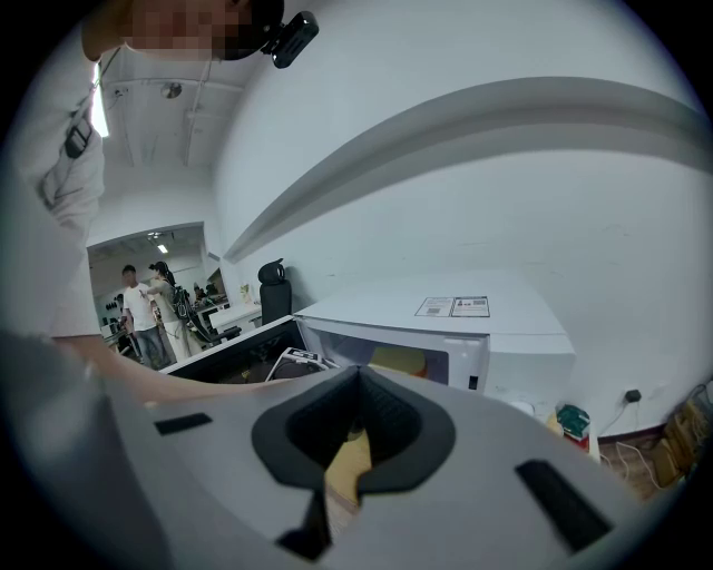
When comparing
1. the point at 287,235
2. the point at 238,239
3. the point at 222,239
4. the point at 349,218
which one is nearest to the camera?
the point at 349,218

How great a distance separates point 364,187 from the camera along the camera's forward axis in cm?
70.0

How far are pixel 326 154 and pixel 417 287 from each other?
0.639m

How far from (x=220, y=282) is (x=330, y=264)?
12.776 ft

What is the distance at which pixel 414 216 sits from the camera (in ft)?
1.983

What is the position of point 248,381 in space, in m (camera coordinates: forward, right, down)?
(0.279, -0.226, 0.199)

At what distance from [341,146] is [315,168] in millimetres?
178

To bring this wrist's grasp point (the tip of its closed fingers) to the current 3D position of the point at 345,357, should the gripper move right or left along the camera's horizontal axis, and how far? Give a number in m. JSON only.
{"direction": "left", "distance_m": 0.032}

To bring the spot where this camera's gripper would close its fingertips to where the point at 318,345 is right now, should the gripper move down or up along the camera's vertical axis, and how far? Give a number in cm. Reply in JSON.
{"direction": "down", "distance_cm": 9.0}

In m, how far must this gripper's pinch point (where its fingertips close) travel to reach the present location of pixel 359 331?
0.147

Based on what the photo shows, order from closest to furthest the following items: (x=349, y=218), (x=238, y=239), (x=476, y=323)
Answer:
1. (x=476, y=323)
2. (x=349, y=218)
3. (x=238, y=239)

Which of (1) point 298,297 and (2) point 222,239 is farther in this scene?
(2) point 222,239

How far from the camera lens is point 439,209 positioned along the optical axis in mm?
545

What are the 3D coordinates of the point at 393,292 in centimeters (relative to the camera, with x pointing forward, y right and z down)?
(35.3, 7.3, 1.7)

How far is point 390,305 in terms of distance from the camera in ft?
0.925

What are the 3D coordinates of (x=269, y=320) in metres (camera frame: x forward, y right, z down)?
(1.188, -0.696, 0.277)

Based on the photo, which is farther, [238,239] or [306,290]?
[238,239]

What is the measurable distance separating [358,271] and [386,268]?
0.521 ft

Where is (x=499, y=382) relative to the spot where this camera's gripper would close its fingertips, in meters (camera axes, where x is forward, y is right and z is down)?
(0.011, 0.139, 0.040)

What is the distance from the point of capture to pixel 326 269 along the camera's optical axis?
0.975 metres

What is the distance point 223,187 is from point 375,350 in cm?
257.9

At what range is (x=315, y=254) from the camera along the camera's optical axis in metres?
1.005

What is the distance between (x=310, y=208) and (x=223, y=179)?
1813 mm

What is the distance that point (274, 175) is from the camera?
2.760ft

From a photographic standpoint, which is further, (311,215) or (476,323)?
(311,215)

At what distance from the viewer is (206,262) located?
12.220 feet

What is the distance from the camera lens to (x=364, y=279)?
81.9 centimetres
